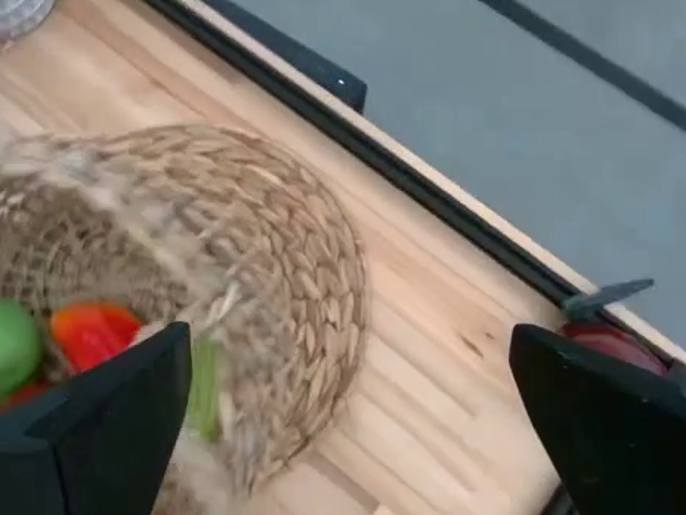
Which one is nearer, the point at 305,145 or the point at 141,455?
the point at 141,455

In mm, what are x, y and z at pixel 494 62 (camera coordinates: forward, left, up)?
(1435, -442, 570)

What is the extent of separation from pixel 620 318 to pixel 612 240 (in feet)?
3.22

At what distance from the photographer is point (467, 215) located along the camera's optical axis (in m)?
0.49

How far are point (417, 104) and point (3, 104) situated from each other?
3.605 ft

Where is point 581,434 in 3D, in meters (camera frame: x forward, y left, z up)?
(0.086, -0.041, -0.031)

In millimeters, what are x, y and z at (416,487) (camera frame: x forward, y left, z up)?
(435, -65, -206)

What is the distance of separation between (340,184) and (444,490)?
1.001ft

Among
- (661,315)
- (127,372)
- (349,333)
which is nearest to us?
(127,372)

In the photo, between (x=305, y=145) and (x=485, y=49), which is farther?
(x=485, y=49)

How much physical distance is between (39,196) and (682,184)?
1553 mm

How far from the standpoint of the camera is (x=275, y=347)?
1.452 ft

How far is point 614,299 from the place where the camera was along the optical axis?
454mm

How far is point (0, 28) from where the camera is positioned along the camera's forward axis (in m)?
0.48

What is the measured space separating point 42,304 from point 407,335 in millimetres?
344

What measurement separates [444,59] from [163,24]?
1.08 meters

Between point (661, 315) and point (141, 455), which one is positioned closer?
point (141, 455)

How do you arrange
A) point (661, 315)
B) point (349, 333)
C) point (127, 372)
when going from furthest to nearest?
point (661, 315) → point (349, 333) → point (127, 372)

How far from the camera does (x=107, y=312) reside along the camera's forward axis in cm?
38.6

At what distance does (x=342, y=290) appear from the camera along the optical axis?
0.46m

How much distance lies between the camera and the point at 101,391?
0.07 metres

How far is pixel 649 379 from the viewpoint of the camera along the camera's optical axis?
79 mm

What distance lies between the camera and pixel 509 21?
1.47m
